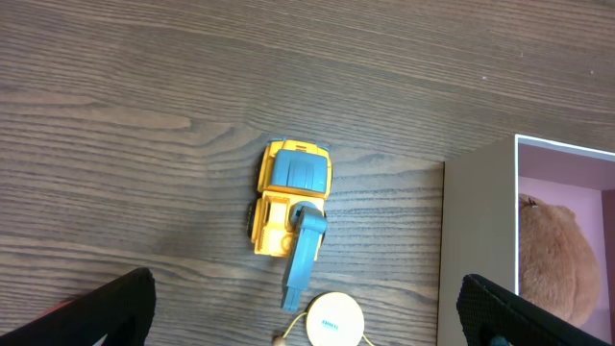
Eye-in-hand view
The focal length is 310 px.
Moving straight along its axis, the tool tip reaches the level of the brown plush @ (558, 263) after 10.1 cm.
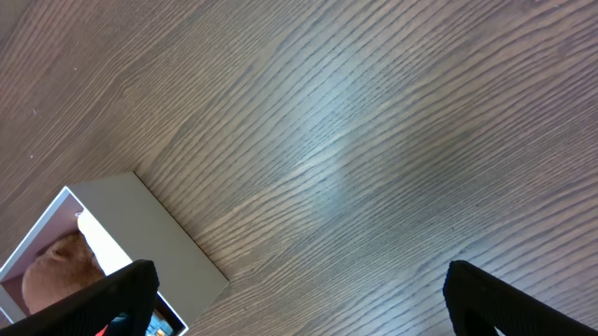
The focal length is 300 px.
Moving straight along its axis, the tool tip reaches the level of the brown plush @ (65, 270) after 20.0 cm.
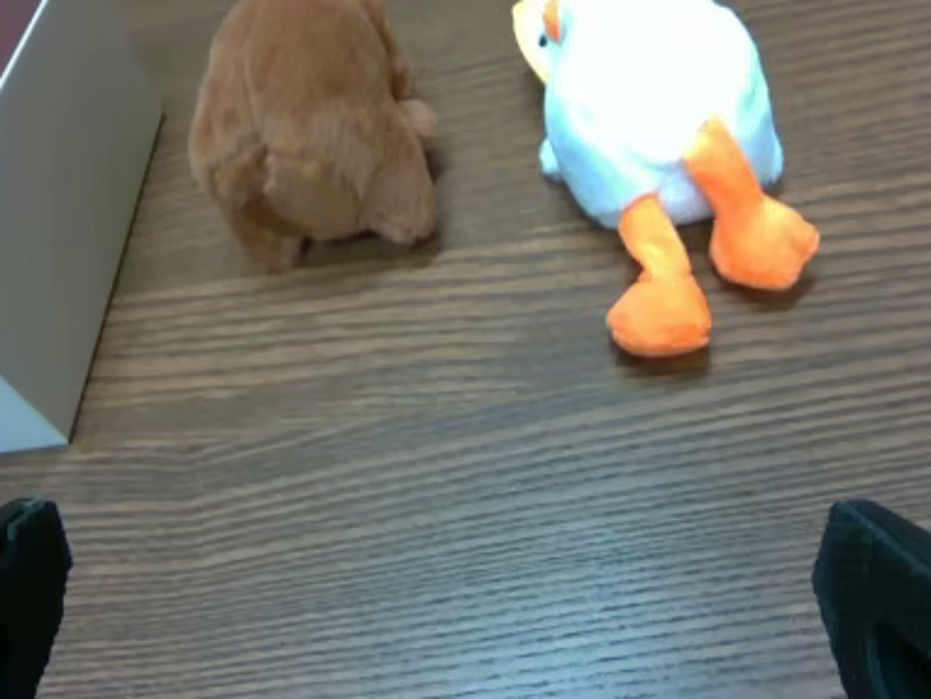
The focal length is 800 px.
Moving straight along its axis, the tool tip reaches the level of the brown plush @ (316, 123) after 18.5 cm.
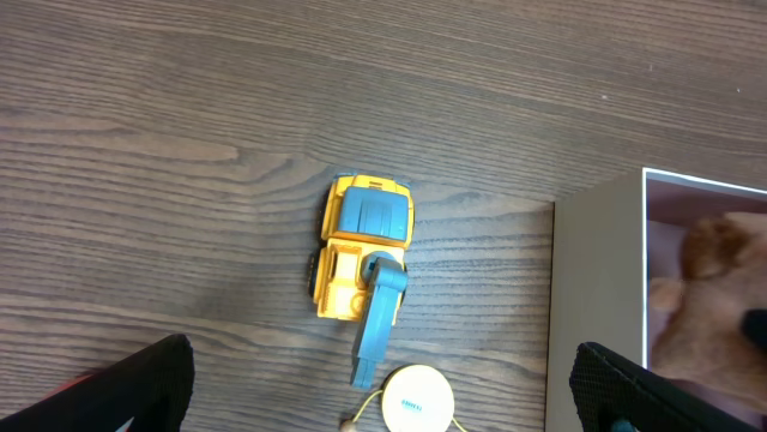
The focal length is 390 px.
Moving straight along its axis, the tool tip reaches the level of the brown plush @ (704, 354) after 9.0 cm.
